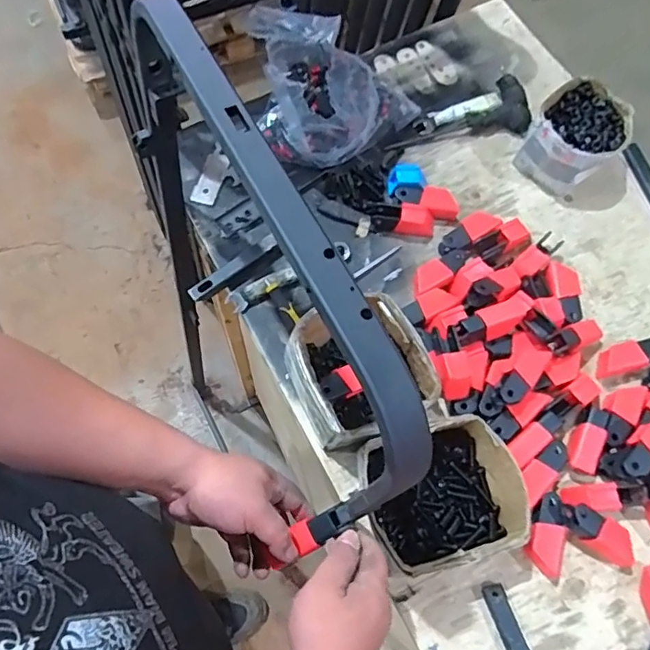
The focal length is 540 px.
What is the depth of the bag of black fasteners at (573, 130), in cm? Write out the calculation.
Edges: (609, 92), (537, 184)
Real size ~ 15.6 cm
Size in pixels = sqrt((609 - 537)**2 + (184 - 92)**2) = 117 px
Depth = focal length * real size / size in pixels = 540 * 15.6 / 117 = 72.0 cm
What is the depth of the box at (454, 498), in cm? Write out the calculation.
Edges: (431, 425), (473, 569)
Real size ~ 16.1 cm
Size in pixels = sqrt((473 - 431)**2 + (569 - 425)**2) = 150 px
Depth = focal length * real size / size in pixels = 540 * 16.1 / 150 = 58.0 cm
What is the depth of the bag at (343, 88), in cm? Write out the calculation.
Edges: (262, 116), (420, 115)
Real size ~ 21.4 cm
Size in pixels = sqrt((420 - 262)**2 + (116 - 115)**2) = 158 px
Depth = focal length * real size / size in pixels = 540 * 21.4 / 158 = 73.1 cm
